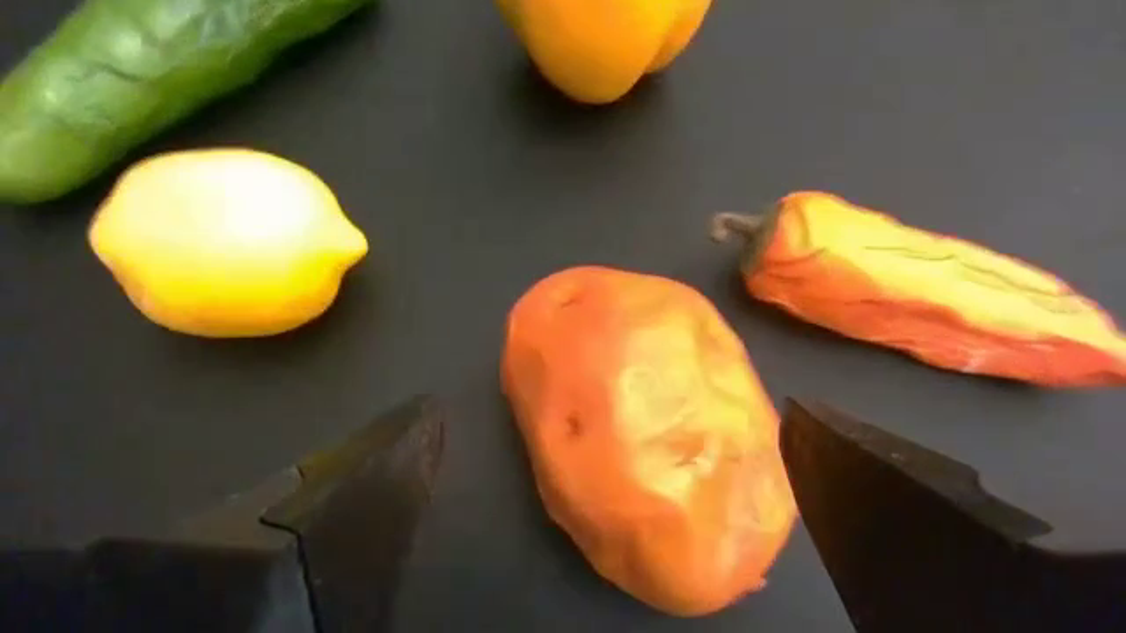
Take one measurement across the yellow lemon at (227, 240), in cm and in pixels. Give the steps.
True size ≈ 5.2 cm
Opposite edges: (227, 150), (227, 336)
Size in the image = 336 - 150 = 186 px
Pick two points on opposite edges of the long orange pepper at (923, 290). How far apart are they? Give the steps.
True size ≈ 3.8 cm
Opposite edges: (903, 349), (942, 236)
Size in the image = sqrt((942 - 903)^2 + (349 - 236)^2) = 120 px
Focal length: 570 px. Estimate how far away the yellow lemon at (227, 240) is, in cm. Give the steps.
Distance from the camera = focal length * true size / size in the image = 570 * 5.2 / 186 = 15.9 cm
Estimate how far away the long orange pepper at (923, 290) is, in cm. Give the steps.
Distance from the camera = focal length * true size / size in the image = 570 * 3.8 / 120 = 18.1 cm
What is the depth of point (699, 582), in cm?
11.7
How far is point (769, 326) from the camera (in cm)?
19.5
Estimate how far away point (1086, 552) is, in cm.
5.6
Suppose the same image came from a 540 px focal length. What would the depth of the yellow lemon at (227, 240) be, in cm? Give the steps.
Distance from the camera = focal length * true size / size in the image = 540 * 5.2 / 186 = 15.1 cm
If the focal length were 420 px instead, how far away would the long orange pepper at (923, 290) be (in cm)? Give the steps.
Distance from the camera = focal length * true size / size in the image = 420 * 3.8 / 120 = 13.3 cm
